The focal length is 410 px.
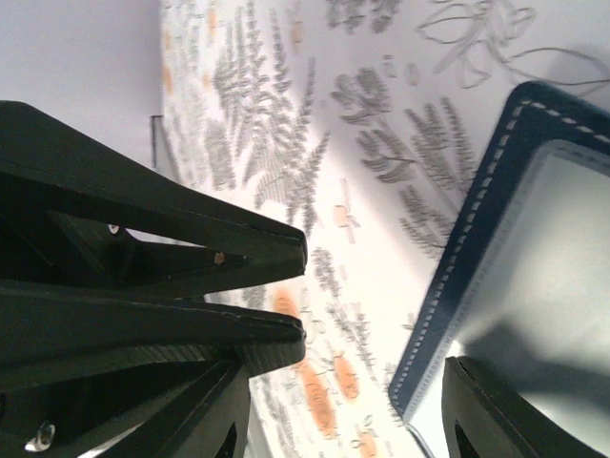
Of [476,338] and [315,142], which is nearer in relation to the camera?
[476,338]

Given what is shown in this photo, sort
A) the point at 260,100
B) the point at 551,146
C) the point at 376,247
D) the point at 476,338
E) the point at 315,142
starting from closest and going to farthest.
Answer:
the point at 551,146, the point at 476,338, the point at 376,247, the point at 315,142, the point at 260,100

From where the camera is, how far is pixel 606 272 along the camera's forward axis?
0.065 m

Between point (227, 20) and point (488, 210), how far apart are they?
0.662ft

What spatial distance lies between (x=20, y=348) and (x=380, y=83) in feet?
0.337

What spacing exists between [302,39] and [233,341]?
118 millimetres

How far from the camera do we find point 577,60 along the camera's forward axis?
6.6 centimetres

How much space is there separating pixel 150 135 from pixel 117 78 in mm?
90

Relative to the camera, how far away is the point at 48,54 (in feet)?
1.481

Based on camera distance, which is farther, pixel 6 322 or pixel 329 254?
pixel 329 254

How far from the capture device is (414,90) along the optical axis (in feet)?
0.342

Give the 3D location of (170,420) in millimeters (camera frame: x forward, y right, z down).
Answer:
(66, -21, 30)

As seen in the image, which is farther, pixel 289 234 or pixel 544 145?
pixel 289 234

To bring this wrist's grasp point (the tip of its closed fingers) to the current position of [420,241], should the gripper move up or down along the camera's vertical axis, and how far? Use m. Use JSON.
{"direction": "up", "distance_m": 0.031}

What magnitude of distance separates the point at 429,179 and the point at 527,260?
34 mm

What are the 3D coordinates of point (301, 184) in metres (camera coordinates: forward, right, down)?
(0.175, -0.001, -0.019)

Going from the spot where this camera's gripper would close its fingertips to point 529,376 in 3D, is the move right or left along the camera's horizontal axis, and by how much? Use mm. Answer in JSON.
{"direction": "right", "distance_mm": 37}

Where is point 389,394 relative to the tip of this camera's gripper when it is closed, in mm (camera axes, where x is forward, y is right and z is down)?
(41, 18, 21)

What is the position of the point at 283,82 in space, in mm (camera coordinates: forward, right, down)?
(176, -9, -62)

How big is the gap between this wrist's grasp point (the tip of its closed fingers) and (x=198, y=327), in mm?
37

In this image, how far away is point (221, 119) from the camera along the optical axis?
0.271 metres

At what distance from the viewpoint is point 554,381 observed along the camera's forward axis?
0.077 meters

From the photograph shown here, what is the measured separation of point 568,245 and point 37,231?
0.394 ft

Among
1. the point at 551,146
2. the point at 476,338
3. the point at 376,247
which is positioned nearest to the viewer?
the point at 551,146

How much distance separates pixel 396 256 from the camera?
12.1 cm

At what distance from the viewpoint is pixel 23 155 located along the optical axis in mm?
94

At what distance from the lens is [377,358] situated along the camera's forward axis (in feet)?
0.456
